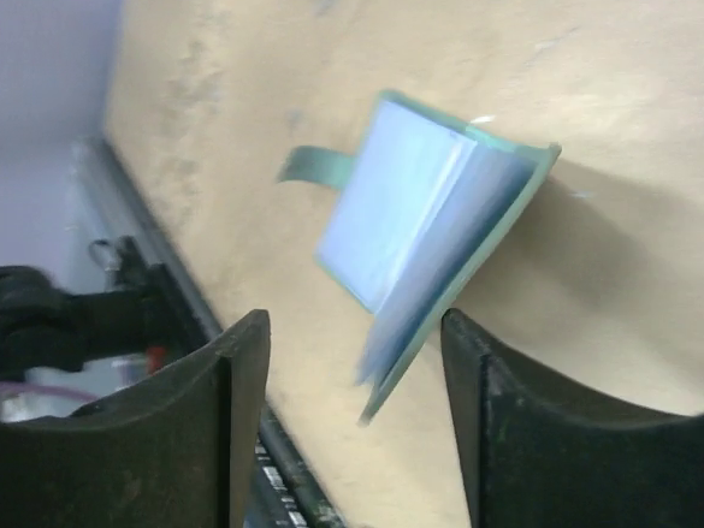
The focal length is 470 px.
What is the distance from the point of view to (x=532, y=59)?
0.19m

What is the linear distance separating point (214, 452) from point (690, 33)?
18.9 cm

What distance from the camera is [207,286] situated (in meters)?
0.41

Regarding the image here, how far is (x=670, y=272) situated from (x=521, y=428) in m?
0.11

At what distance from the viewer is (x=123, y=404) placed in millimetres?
76

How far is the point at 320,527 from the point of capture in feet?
1.03

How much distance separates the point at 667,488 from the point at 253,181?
0.32 meters

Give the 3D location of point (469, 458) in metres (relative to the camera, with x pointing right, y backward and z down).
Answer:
(0.031, -0.121, 0.051)

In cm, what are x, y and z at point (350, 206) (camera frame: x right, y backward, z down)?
(-0.1, -25.1, -3.1)

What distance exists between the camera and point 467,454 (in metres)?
0.12

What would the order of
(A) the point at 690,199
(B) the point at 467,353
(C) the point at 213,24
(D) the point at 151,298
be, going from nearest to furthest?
1. (B) the point at 467,353
2. (A) the point at 690,199
3. (C) the point at 213,24
4. (D) the point at 151,298

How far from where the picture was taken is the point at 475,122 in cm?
21.1

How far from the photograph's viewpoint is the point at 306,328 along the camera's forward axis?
31.0 cm

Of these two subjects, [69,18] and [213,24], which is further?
[69,18]

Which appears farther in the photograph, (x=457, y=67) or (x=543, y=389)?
(x=457, y=67)

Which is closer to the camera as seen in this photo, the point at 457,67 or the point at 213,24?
the point at 457,67

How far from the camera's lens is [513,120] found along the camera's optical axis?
0.20 metres

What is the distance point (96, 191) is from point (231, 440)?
0.57 metres

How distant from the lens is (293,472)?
1.089 feet

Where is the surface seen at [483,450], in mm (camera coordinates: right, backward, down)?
(31, -109, 44)

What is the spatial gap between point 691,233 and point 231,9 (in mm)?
333

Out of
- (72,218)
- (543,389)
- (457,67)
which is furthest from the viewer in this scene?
(72,218)

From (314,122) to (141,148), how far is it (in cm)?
28.3
